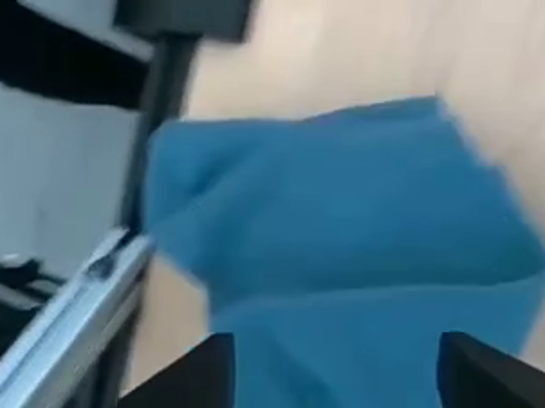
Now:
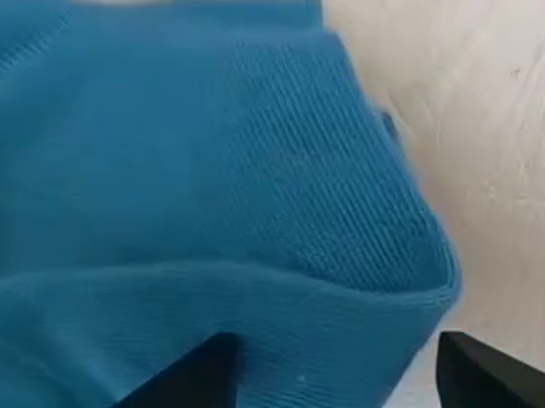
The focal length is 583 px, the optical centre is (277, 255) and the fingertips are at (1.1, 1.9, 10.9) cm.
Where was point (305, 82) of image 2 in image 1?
[436, 154]
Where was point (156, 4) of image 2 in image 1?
[329, 116]
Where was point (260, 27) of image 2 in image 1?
[401, 120]
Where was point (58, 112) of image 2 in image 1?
[276, 193]
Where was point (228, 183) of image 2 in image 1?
[391, 222]
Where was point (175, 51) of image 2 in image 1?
[348, 144]
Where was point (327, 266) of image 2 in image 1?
[464, 268]
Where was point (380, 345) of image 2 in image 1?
[506, 319]
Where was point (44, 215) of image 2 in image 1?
[271, 258]
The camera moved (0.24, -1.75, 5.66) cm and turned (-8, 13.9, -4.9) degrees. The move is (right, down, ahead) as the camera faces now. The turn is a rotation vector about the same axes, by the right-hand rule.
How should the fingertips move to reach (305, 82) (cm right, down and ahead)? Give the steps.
Match in image 1: (436, 154)
Lens distortion: small
With the camera's turn undone = (436, 154) rotated by (8, -13.9, 4.9) degrees = (305, 81)
Shift in y = 81 − 82 = -1 px, too small to triangulate
Depth by eye ≈ 10.4 cm
Right of the camera = (x − centre x) × depth ÷ focal length = (305 − 277) × 10.4 ÷ 583 = 0.5 cm
Down from the camera = (y − centre y) × depth ÷ focal length = (82 − 255) × 10.4 ÷ 583 = -3.1 cm
From the fingertips = (right, down, depth) − fingertips = (0.5, -3.1, 10.4) − (1.1, 1.9, 10.9) = (-0.6, -5.0, -0.5) cm
Between the fingers? no
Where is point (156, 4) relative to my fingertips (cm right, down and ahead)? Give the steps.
Match in image 1: (329, 116)
Lens distortion: small
With the camera's turn undone = (329, 116) rotated by (8, -13.9, 4.9) degrees = (202, 24)
Shift in x = 202 − 156 = 46 px
Pixels from centre = 202 − 277 = -75 px
Depth = (focal length × move right − pixels from centre × move ahead) ÷ shift = (583 × 0.24 − (-75) × 5.66) ÷ 46 = (139.92 − (-424.5)) ÷ 46 = 564.42 ÷ 46 = 12.3 cm
Right of the camera = (x − centre x) × depth ÷ focal length = (156 − 277) × 12.3 ÷ 583 = -2.6 cm
Down from the camera = (y − centre y) × depth ÷ focal length = (4 − 255) × 12.3 ÷ 583 = -5.3 cm
From the fingertips = (right, down, depth) − fingertips = (-2.6, -5.3, 12.3) − (1.1, 1.9, 10.9) = (-3.7, -7.2, 1.4) cm
Between the fingers? no
